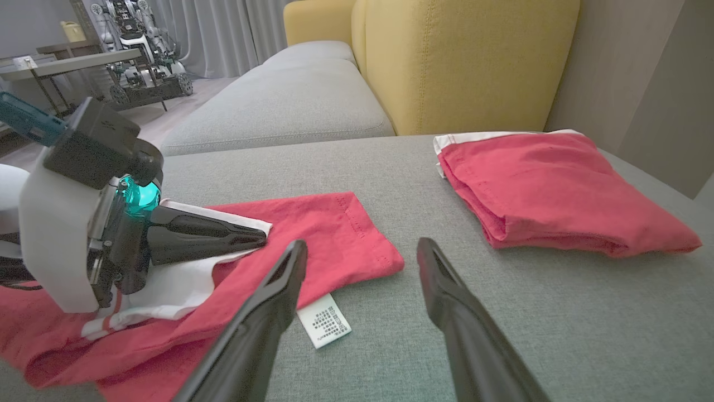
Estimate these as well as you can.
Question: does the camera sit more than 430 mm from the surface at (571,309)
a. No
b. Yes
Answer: a

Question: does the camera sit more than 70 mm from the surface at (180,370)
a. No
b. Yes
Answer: b

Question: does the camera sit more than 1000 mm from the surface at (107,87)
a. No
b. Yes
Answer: b

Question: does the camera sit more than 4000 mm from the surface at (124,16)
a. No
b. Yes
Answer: a

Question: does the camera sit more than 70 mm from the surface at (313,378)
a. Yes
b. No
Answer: a

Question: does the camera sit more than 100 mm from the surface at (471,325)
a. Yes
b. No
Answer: b

